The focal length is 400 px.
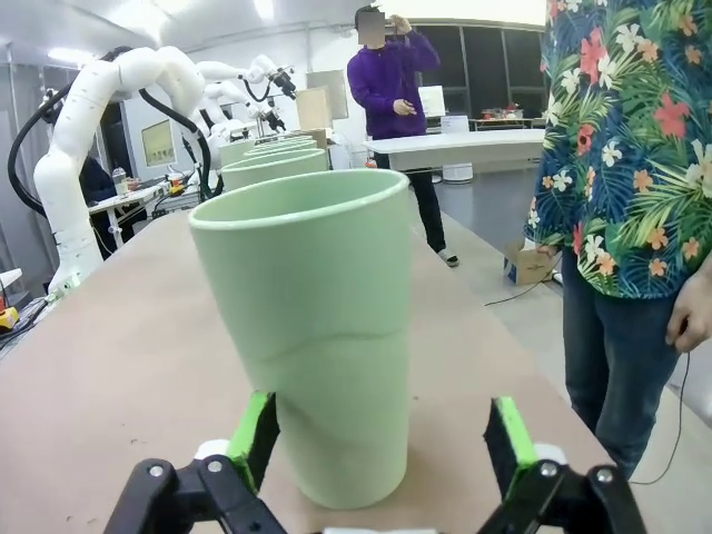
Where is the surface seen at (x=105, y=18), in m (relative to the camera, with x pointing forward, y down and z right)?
(2.862, -2.705, -2.578)

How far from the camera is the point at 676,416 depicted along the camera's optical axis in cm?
111.9

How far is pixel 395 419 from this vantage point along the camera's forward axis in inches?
6.76

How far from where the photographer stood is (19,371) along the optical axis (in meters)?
0.352

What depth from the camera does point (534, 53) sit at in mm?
5604

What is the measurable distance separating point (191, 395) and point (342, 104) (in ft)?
19.174

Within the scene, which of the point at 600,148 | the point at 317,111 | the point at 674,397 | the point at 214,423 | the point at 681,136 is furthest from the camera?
the point at 317,111

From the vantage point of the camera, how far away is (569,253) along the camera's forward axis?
656 millimetres

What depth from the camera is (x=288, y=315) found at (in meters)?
0.127

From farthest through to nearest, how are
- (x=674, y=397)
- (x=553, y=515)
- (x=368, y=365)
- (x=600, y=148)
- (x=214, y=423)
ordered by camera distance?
(x=674, y=397) → (x=600, y=148) → (x=214, y=423) → (x=368, y=365) → (x=553, y=515)

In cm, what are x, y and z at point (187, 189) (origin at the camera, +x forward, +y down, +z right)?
(229.8, -57.6, -105.6)

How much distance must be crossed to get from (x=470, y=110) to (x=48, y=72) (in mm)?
6139

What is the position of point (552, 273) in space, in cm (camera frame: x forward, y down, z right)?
(224.1, -5.3, 120.3)

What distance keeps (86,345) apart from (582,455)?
49.6 centimetres

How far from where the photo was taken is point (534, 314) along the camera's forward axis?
1.956 m

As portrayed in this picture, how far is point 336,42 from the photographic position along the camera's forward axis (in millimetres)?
5253

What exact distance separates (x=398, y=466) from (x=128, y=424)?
218 millimetres

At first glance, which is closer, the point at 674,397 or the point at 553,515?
the point at 553,515

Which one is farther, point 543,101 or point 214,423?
point 543,101

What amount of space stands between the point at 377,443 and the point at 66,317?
1.761 feet

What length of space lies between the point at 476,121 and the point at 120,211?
550.6 cm

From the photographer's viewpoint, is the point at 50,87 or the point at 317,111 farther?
the point at 50,87

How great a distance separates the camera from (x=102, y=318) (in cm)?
45.8
